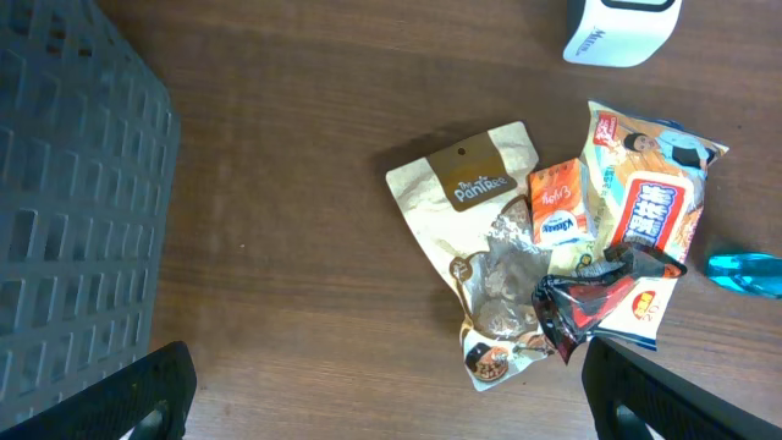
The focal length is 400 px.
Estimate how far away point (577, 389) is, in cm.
39.2
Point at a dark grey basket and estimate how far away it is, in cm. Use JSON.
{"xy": [88, 117], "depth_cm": 25.1}
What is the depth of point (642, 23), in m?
0.367
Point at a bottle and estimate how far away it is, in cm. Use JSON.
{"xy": [748, 273], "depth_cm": 36.7}
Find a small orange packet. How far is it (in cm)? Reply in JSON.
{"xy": [563, 225], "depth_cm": 35.1}
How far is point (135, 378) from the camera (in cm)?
7.4
